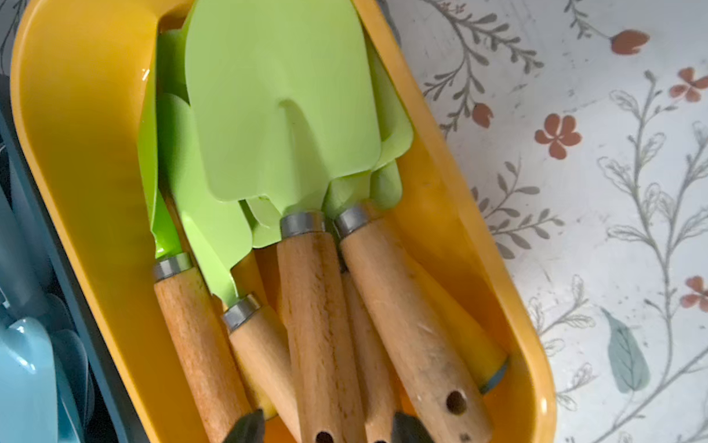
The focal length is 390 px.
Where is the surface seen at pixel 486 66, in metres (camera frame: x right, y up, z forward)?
(0.057, 0.063, 0.173)

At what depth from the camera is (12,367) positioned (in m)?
0.208

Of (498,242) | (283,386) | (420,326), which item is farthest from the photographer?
(498,242)

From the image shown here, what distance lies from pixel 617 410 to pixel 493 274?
4.59 inches

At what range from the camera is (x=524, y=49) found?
0.553 feet

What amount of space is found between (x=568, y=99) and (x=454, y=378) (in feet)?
0.380

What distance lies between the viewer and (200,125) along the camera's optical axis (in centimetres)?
15.5

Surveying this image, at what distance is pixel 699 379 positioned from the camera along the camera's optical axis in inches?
6.61

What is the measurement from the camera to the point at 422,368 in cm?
13.3

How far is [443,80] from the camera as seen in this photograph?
0.179m

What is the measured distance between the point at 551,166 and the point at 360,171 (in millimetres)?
86

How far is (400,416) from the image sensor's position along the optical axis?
94mm

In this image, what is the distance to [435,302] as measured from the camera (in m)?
0.151

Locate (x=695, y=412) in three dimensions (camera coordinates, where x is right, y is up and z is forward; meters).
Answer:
(0.139, -0.073, 0.170)

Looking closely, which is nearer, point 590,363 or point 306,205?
point 306,205

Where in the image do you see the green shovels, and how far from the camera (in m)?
(280, 78), 0.149 m

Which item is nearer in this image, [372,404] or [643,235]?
[372,404]

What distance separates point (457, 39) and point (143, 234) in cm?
17.5
